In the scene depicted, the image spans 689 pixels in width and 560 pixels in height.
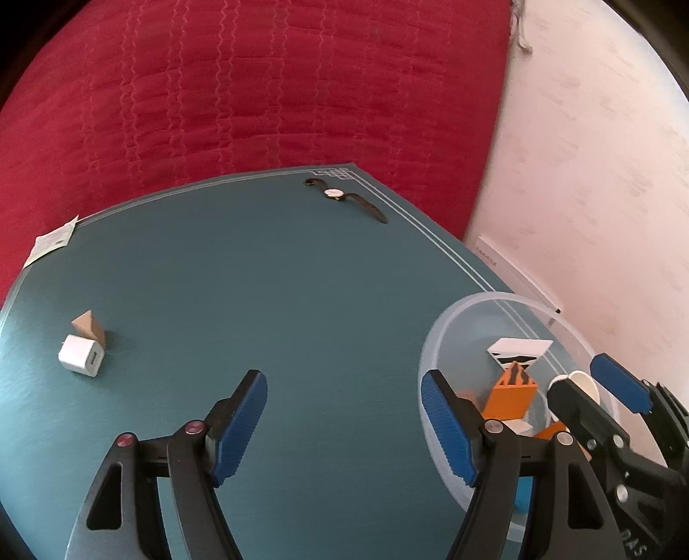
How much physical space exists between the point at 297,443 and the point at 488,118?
934 mm

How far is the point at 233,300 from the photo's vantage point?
0.757 ft

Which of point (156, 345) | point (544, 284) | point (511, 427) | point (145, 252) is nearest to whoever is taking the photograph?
point (511, 427)

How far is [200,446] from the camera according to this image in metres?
0.062

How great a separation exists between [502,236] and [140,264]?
0.972 m

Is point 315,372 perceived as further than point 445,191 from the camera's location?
No

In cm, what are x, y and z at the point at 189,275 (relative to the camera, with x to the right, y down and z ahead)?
(-16.6, -2.8, 24.8)

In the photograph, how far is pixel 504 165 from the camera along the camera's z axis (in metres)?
0.681

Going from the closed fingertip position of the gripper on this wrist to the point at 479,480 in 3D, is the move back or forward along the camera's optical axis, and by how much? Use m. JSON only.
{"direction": "back", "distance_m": 0.076}

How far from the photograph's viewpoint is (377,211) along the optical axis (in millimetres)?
368

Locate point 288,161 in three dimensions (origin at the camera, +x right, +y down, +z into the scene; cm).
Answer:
(-12.2, -30.2, 50.5)

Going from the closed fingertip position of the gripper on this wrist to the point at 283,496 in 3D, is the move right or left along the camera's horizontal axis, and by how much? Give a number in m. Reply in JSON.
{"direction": "left", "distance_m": 0.037}

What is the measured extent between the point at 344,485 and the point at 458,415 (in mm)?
100

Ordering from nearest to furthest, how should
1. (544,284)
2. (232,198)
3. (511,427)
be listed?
(511,427) < (232,198) < (544,284)

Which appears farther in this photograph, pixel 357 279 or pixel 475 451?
pixel 357 279

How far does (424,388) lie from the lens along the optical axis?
0.112 meters

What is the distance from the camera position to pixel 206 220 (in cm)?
32.9

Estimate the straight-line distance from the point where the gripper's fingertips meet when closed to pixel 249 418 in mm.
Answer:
56

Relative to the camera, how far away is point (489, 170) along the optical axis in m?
0.741

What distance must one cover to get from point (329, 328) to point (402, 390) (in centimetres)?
8.0

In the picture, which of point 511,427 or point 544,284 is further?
point 544,284

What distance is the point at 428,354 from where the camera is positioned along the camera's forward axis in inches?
6.78

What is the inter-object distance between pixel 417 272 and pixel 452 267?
5.5 cm

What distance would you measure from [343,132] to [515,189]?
584 millimetres

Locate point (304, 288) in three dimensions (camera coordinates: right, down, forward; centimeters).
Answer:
(-3.9, -1.2, 25.3)

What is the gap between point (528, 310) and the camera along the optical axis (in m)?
0.227

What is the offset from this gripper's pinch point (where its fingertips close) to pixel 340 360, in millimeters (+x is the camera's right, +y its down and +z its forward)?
(-3, 10, 71)
